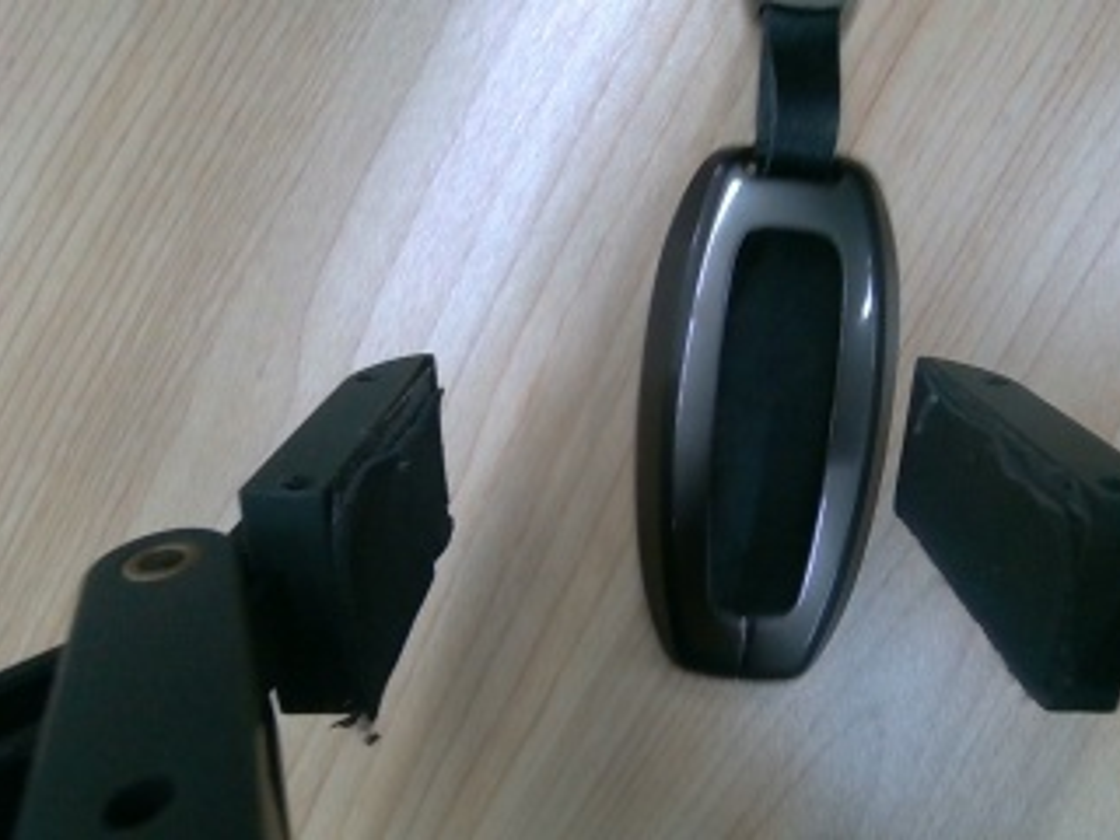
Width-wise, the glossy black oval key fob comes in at forty-one millimetres.
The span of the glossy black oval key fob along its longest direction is eighty-four millimetres.
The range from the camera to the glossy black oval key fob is one hundred twenty-eight millimetres.
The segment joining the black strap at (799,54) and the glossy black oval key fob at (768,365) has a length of fifty-six millimetres.
